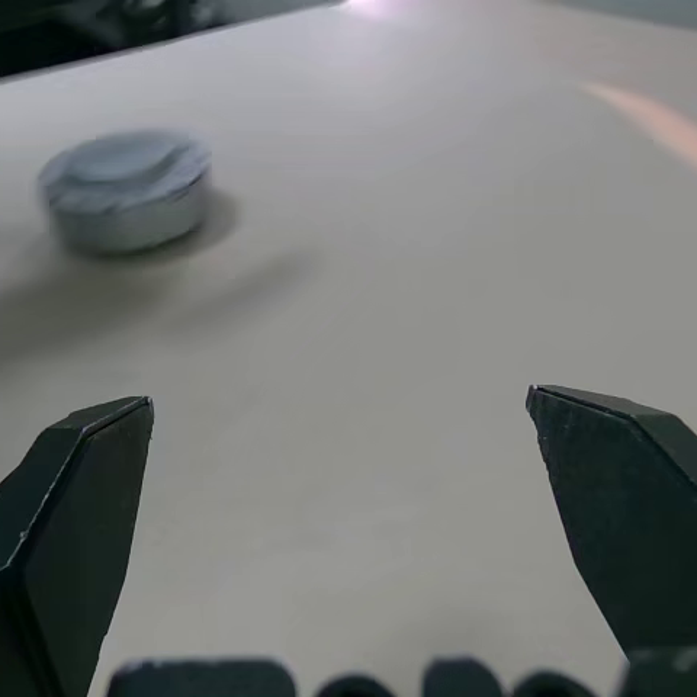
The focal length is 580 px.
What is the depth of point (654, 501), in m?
0.07
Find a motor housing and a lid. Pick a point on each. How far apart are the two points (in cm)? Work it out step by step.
Motor housing: pixel (129, 221), depth ≈ 28.0 cm
Lid: pixel (124, 159), depth ≈ 29.5 cm
Difference across the image ≈ 3.6 cm
Depth difference = 29.5 − 28.0 = 1.5 cm
Straight-line distance = √(difference across the image² + depth difference²) = √(3.6² + 1.5²) = 3.9 cm
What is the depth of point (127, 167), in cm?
28.6
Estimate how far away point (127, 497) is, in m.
0.09
